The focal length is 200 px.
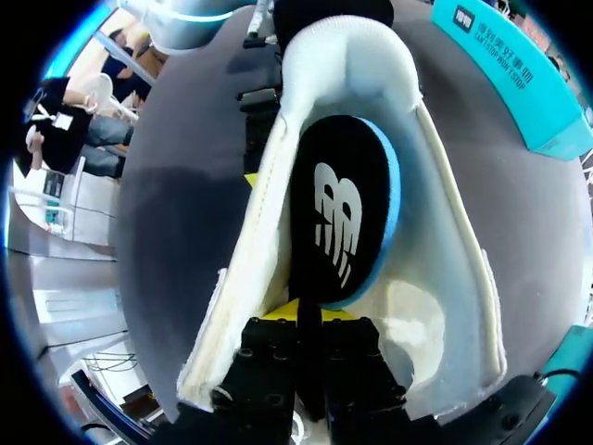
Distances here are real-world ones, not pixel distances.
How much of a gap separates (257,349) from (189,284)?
0.138 m

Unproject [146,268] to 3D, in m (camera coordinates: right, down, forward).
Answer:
(-0.201, 0.050, 0.174)

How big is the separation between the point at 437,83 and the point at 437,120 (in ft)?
0.236

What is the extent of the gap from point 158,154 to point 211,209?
14.2cm

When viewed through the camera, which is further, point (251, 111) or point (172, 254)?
point (172, 254)

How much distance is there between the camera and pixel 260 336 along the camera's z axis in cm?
7.3

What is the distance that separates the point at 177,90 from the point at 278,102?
0.904 ft

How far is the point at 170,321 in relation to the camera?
162 mm

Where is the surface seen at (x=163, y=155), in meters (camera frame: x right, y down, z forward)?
(-0.192, -0.095, 0.190)

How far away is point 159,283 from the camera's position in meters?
0.168

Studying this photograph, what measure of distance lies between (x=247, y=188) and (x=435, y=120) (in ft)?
0.656

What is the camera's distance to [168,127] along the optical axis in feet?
0.645

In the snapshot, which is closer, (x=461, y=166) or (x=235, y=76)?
(x=461, y=166)

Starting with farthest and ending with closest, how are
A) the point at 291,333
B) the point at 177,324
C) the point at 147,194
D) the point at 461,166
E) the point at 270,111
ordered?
the point at 147,194, the point at 177,324, the point at 461,166, the point at 270,111, the point at 291,333

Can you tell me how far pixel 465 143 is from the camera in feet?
0.462

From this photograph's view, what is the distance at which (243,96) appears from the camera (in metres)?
0.106

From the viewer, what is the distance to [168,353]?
158mm

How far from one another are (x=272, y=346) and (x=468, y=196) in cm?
19.4

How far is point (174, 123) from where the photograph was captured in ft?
0.640

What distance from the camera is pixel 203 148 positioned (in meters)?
0.178

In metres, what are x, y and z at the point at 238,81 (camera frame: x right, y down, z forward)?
(-0.092, -0.190, 0.187)

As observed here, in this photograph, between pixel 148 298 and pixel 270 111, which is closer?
pixel 270 111

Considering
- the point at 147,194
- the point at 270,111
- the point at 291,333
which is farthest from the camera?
the point at 147,194
